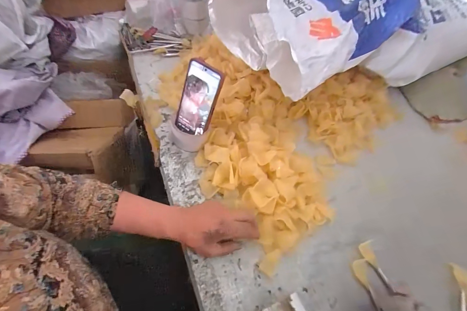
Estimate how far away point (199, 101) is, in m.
0.454
